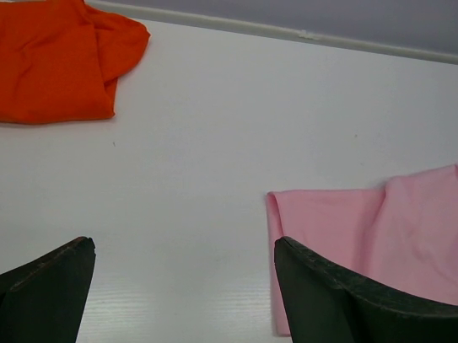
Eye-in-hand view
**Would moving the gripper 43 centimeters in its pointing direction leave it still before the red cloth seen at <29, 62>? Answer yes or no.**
no

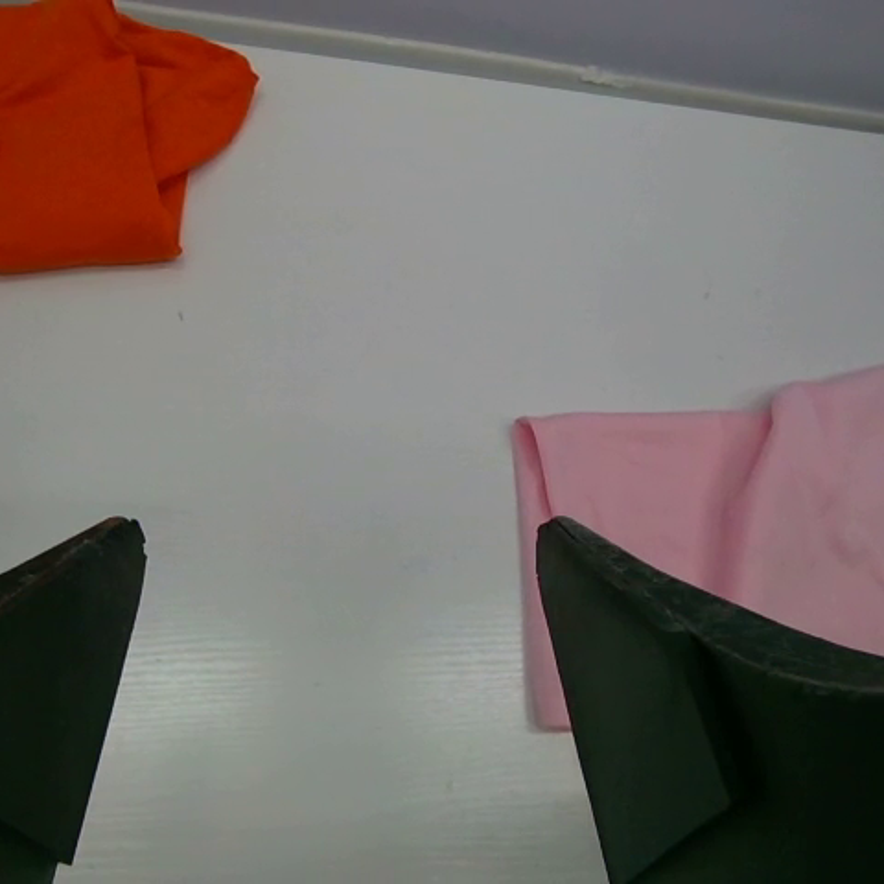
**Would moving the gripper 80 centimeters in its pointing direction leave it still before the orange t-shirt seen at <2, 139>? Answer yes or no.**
no

